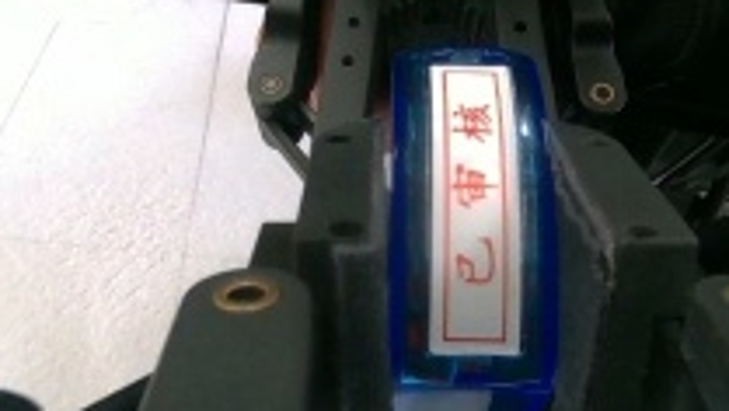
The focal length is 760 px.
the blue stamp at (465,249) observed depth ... 3 in
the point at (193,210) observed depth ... 14 in
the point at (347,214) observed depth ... 3 in
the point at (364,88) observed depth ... 6 in
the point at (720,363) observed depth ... 3 in
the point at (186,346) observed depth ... 3 in
